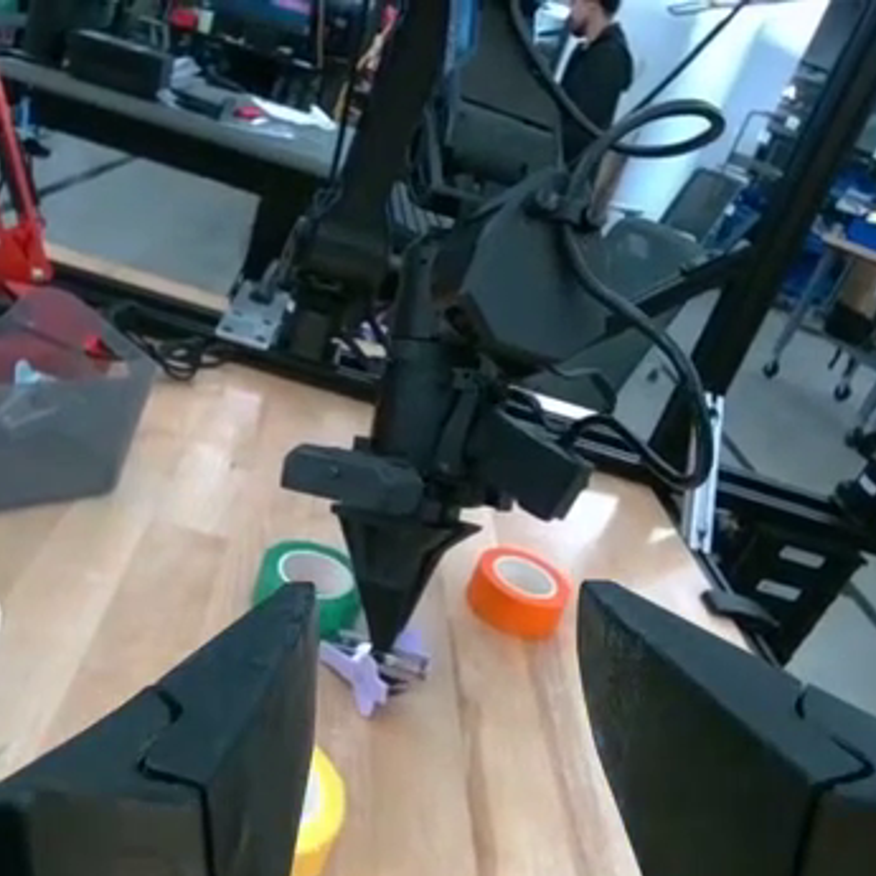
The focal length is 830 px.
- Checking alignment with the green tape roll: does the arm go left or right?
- Left, judging by the image.
